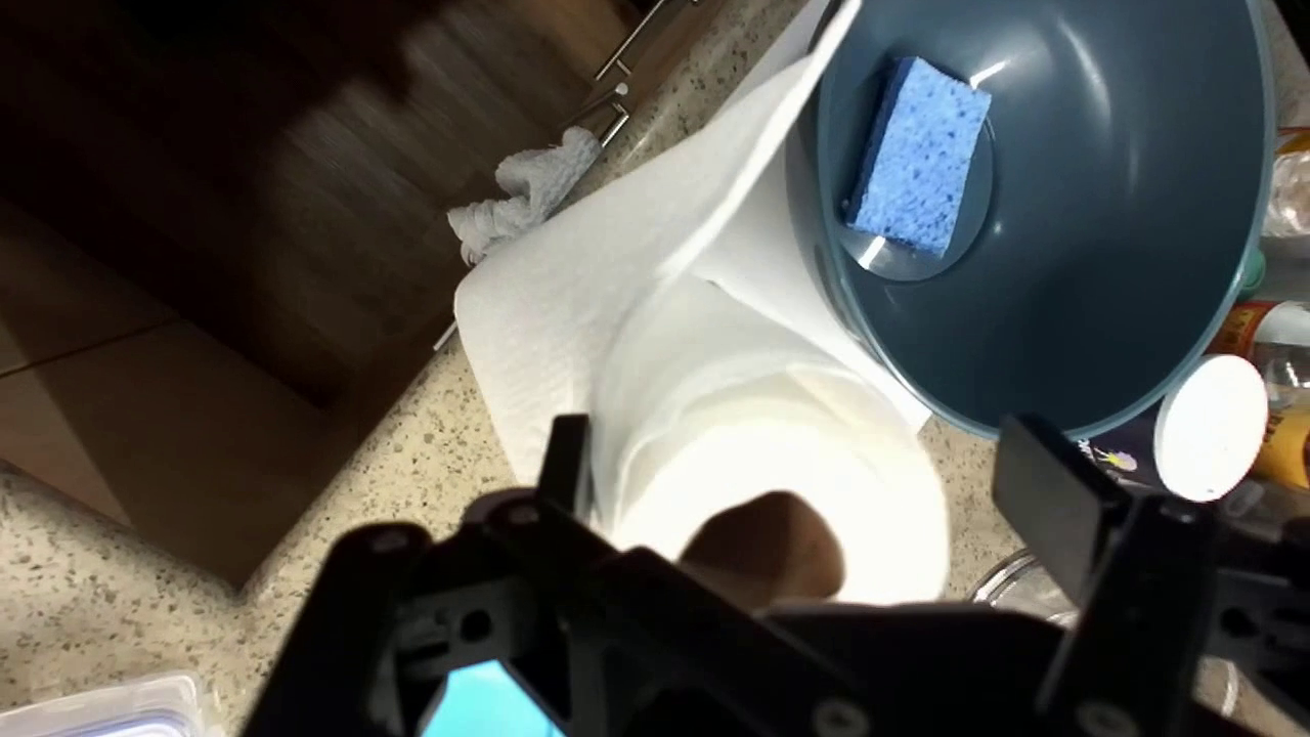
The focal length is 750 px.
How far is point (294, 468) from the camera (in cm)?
73.3
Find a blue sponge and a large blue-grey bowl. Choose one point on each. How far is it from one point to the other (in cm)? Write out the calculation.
Blue sponge: at (903, 206), depth ≈ 45.6 cm
Large blue-grey bowl: at (1057, 329), depth ≈ 45.9 cm
Offset in the image plane ≈ 12.1 cm
Depth offset = 45.9 − 45.6 = 0.3 cm
Total distance = √(offset in the image plane² + depth offset²) = √(12.1² + 0.3²) = 12.1 cm
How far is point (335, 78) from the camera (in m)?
1.103
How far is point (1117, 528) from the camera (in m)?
0.123
